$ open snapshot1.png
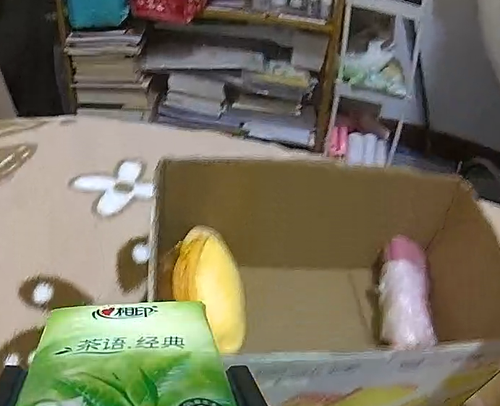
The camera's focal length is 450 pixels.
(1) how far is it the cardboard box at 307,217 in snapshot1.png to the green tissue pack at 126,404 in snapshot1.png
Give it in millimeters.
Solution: roughly 265 mm
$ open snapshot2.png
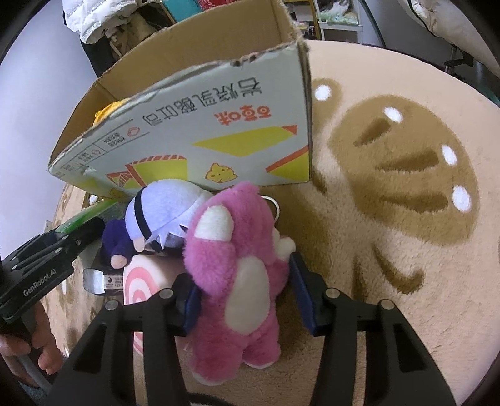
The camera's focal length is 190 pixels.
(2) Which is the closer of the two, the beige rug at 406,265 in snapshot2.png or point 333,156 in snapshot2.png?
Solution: the beige rug at 406,265 in snapshot2.png
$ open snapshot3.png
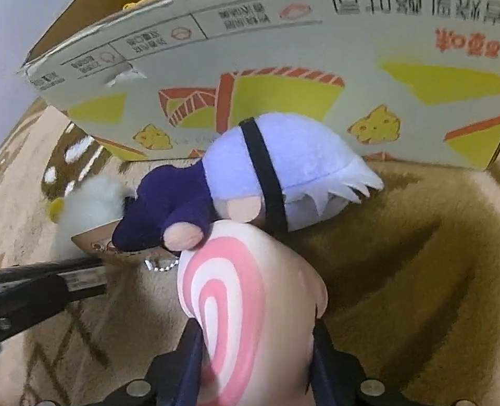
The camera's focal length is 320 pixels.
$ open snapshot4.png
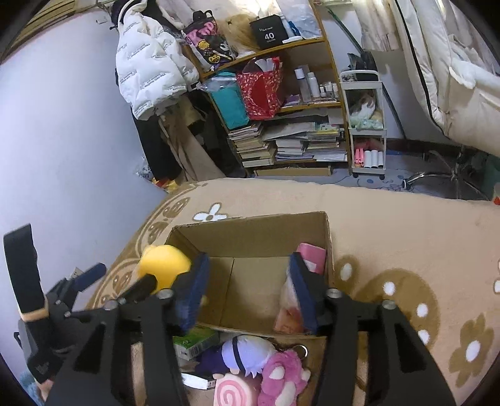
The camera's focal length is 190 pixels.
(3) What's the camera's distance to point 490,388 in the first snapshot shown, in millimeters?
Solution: roughly 322 mm
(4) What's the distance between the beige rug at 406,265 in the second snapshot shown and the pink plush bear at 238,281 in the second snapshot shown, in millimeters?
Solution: roughly 117 mm
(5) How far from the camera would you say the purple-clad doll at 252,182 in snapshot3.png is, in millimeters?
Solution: roughly 113 mm
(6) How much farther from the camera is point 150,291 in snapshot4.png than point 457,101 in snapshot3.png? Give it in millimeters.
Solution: 41 mm
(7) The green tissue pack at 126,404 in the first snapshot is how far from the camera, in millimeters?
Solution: roughly 88 mm
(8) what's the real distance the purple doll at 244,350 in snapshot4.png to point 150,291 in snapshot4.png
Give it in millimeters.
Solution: roughly 139 mm
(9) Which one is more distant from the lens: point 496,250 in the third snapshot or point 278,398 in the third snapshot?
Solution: point 496,250 in the third snapshot
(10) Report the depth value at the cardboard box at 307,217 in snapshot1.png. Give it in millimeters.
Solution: roughly 341 mm
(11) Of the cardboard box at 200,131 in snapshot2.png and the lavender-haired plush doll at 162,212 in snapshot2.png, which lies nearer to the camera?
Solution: the cardboard box
